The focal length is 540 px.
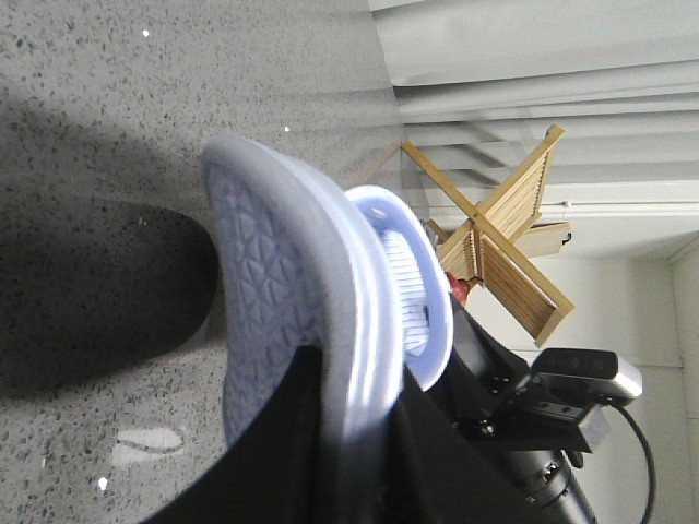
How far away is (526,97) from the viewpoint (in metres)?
0.95

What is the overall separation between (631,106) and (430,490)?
1058mm

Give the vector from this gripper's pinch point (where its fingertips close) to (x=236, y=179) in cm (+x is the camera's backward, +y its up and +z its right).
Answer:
(-1.5, 4.8, -2.7)

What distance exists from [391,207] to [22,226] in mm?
149

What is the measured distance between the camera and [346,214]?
10.8 cm

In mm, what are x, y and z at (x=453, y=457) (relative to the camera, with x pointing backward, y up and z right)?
(-76, -31, 15)

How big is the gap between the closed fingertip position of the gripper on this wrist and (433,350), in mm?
127

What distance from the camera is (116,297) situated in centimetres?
22.4

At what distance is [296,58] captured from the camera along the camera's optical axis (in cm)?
43.7

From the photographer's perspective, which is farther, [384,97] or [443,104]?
[443,104]

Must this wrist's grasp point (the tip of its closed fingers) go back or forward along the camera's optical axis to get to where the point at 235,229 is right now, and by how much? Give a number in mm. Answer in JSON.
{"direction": "forward", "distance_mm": 20}

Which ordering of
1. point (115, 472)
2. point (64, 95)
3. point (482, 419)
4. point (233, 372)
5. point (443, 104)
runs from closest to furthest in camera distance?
1. point (233, 372)
2. point (64, 95)
3. point (115, 472)
4. point (482, 419)
5. point (443, 104)

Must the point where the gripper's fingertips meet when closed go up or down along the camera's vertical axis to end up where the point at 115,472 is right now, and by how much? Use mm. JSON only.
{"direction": "down", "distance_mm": 63}

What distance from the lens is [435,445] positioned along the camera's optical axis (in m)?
0.08

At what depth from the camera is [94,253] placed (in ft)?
0.70

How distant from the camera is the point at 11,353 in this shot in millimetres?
176

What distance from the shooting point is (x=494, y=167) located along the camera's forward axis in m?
1.24

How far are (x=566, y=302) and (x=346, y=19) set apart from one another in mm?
542

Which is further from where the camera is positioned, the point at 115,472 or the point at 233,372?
the point at 115,472

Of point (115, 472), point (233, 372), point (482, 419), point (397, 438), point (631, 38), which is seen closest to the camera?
point (397, 438)

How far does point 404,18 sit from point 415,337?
0.63 metres

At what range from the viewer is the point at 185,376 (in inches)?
10.85

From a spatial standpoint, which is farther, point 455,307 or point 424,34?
point 424,34

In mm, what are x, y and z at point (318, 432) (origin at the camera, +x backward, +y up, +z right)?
(-88, -32, -5)

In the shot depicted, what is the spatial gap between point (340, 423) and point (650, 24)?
824 mm

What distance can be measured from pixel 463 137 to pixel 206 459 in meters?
0.95

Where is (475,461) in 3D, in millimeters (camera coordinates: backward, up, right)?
(-76, -31, 18)
